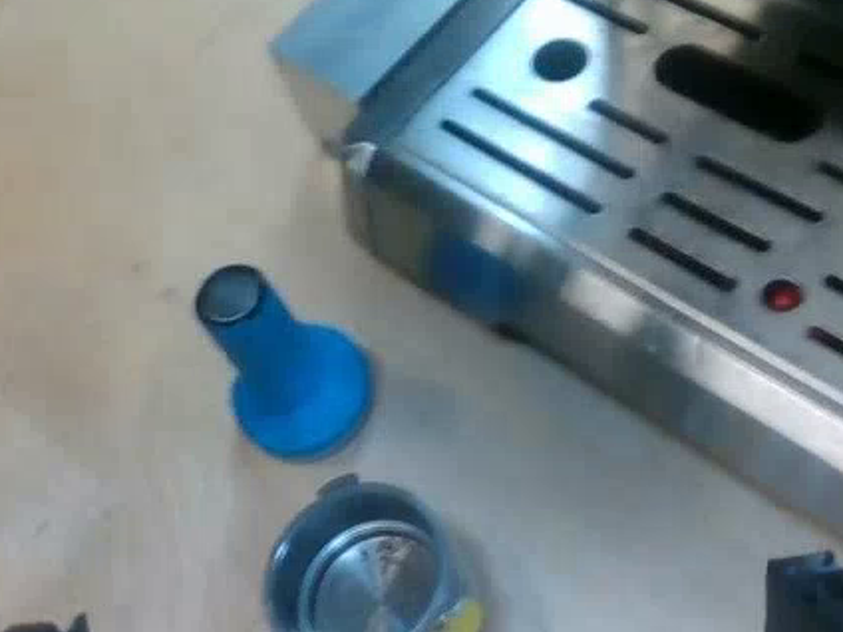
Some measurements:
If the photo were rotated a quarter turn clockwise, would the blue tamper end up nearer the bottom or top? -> top
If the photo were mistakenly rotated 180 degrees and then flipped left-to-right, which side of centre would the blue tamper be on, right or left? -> left
